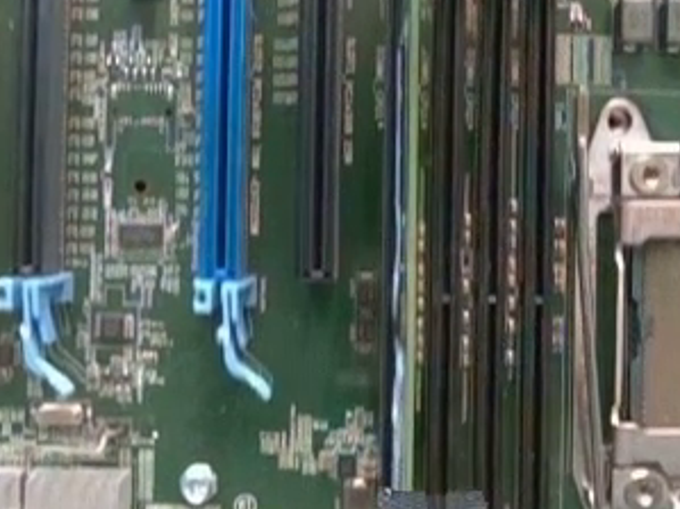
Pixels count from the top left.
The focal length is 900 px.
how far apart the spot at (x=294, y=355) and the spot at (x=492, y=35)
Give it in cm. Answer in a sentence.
The estimated distance from the spot at (x=492, y=35) to the spot at (x=294, y=355) is 8.5 centimeters.

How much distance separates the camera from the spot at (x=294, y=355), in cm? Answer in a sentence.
The distance from the camera to the spot at (x=294, y=355) is 20.5 centimeters.

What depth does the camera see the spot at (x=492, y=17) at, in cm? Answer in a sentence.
Relative to the camera, the spot at (x=492, y=17) sits at a depth of 19.7 centimeters.

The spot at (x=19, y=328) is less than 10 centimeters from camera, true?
Nope.

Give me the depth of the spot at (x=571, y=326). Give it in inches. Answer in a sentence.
The distance between the lens and the spot at (x=571, y=326) is 7.9 inches.

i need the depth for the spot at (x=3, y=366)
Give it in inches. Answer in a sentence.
The depth of the spot at (x=3, y=366) is 8.1 inches.

